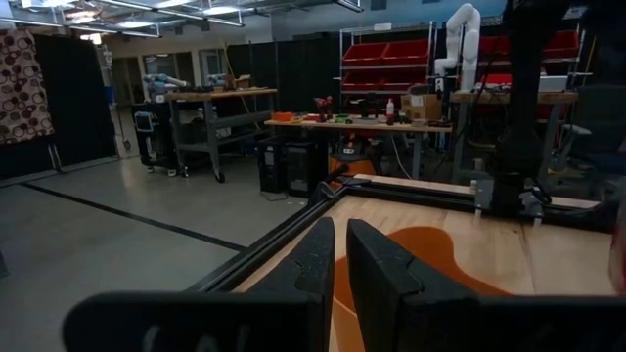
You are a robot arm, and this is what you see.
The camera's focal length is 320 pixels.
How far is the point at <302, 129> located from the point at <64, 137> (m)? Straight line: 2.814 m.
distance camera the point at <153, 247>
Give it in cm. That's 208.8 cm.
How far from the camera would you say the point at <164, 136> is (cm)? Roughly 350.1 cm.
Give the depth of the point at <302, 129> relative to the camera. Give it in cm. It's roughly 305.9 cm from the lens.
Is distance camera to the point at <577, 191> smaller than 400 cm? yes
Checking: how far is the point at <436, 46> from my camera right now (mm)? Maybe 3363 mm.
